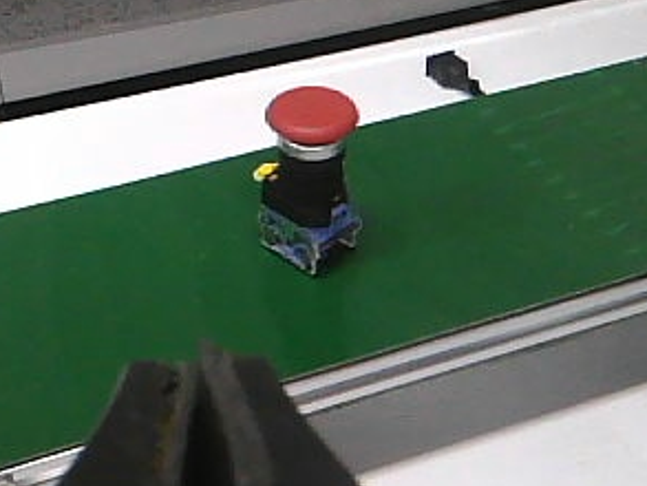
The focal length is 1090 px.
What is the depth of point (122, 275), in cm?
48.1
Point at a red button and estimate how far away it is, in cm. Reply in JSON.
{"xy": [312, 115], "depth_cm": 43.6}
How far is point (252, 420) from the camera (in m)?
0.10
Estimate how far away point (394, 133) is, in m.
0.56
